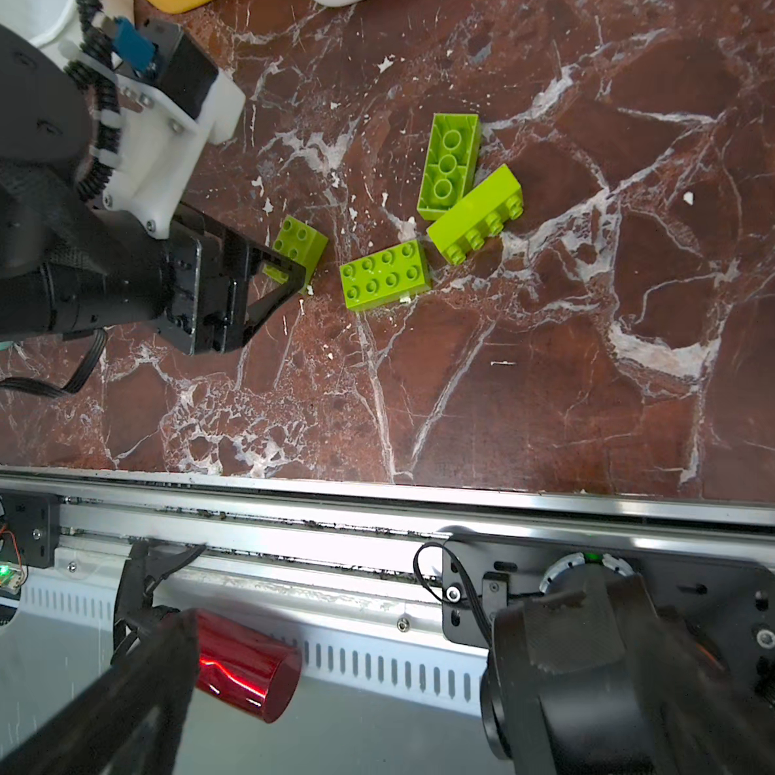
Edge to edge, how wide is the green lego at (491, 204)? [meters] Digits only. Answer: 0.033
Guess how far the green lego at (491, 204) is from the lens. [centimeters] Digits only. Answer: 28.8
